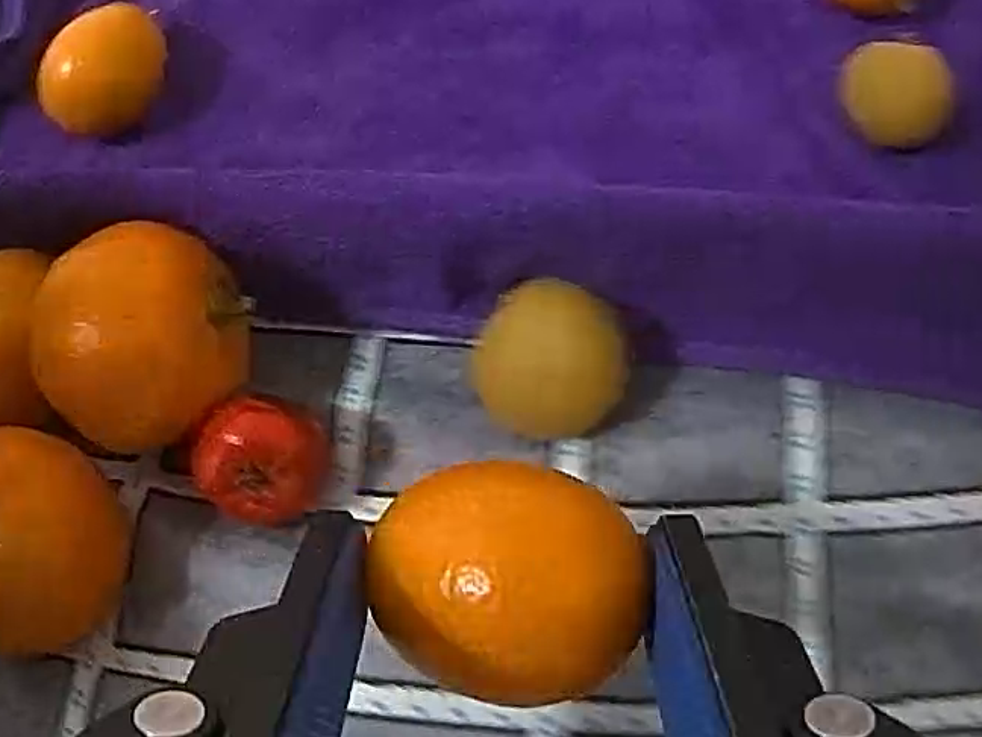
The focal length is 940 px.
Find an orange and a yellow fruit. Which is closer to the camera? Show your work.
Orange: pixel (506, 581), depth ≈ 10.4 cm
Yellow fruit: pixel (549, 358), depth ≈ 15.7 cm
Depths: 10.4 < 15.7
Closer to the camera: orange
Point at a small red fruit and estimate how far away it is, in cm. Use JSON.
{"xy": [261, 460], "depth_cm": 15.6}
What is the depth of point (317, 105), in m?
0.225
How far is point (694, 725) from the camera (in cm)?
8.5
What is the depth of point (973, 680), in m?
0.130
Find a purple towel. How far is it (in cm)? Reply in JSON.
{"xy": [519, 62], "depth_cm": 22.5}
